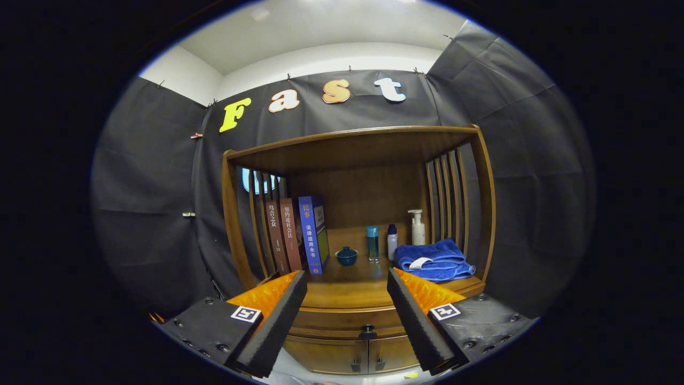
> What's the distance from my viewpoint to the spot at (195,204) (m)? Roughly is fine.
0.92 meters
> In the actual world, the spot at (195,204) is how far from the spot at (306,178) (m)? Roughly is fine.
0.97 meters
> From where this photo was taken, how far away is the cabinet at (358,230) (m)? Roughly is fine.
0.67 meters
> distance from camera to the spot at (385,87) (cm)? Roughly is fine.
97 centimeters
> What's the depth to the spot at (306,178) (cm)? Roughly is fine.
69 centimeters
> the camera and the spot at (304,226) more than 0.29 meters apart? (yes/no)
yes
